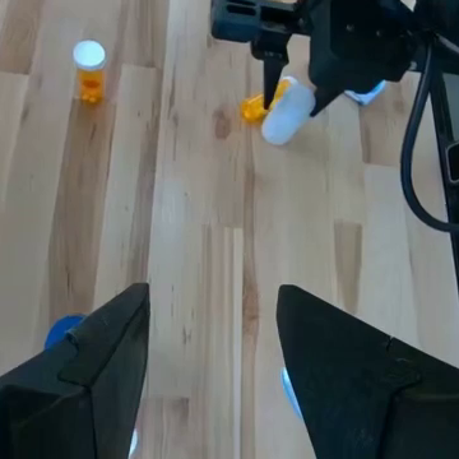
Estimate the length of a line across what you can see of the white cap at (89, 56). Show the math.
Physical size ≈ 2.7 cm
Opposite edges: (73, 56), (105, 56)
Apparent size = 105 - 73 = 32 px
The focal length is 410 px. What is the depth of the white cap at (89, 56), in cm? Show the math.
Depth = focal length * physical size / apparent size = 410 * 2.7 / 32 = 34.6 cm
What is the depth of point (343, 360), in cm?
7.2
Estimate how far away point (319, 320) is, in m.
0.083
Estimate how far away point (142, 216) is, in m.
0.385
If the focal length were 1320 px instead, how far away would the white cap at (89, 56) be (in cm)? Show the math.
Depth = focal length * physical size / apparent size = 1320 * 2.7 / 32 = 111.4 cm
